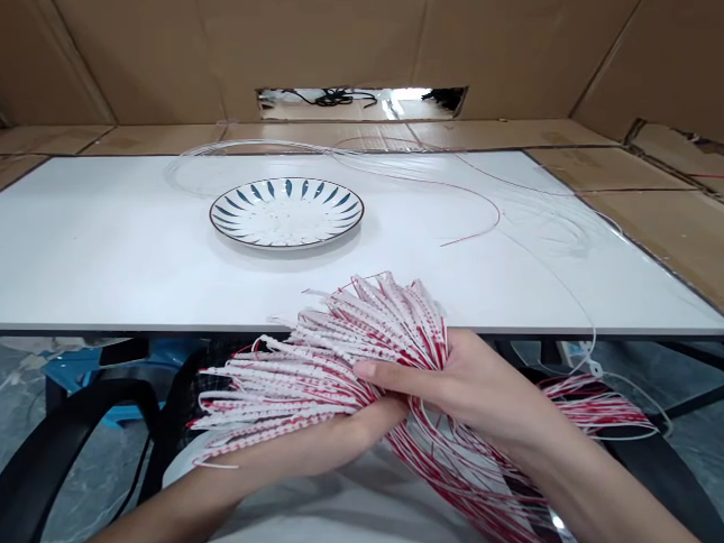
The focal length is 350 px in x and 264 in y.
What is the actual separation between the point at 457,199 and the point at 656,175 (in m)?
0.33

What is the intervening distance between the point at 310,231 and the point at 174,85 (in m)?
0.50

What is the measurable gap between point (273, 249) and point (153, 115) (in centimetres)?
53.3

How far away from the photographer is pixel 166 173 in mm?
501

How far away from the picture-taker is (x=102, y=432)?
0.87 m

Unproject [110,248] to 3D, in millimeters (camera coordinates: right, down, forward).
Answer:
(-288, -36, 374)

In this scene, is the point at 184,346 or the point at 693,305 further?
the point at 184,346

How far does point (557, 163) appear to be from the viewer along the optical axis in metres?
0.60

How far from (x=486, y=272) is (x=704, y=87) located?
0.48 metres

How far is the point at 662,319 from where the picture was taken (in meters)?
0.35

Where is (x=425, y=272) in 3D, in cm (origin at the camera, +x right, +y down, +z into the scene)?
(6.6, 0.0, 38.6)

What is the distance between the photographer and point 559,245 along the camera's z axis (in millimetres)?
424

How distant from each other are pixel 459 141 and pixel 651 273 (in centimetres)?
41.7

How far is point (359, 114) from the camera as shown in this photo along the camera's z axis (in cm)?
73.4

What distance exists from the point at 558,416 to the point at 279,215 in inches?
14.00

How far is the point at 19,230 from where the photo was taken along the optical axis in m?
0.38

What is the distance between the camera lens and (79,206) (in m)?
0.42

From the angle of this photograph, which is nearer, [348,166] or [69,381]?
[348,166]

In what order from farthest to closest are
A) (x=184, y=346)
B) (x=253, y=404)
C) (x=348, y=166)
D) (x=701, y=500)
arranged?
(x=184, y=346), (x=348, y=166), (x=701, y=500), (x=253, y=404)

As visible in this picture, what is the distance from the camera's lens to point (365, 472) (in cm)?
29.8

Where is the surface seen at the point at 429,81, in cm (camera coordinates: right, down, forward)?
(12.6, -48.1, 65.7)

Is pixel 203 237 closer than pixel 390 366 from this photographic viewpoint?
No

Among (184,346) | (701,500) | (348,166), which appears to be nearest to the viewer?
(701,500)
